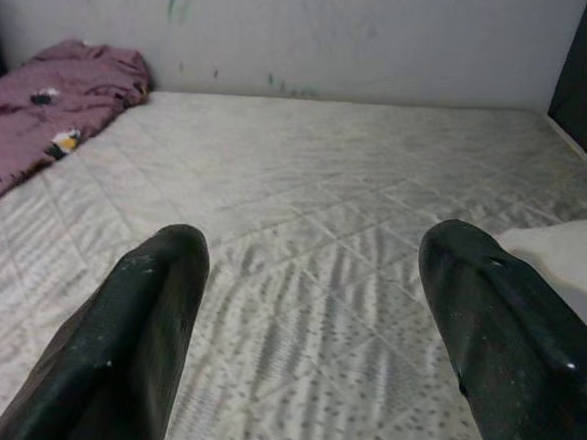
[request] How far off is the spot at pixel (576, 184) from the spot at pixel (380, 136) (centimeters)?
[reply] 44
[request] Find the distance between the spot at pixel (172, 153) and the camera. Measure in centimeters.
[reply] 100
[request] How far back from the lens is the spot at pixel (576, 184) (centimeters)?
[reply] 88
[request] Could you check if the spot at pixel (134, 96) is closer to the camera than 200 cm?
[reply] yes
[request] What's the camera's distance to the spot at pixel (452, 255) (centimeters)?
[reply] 9
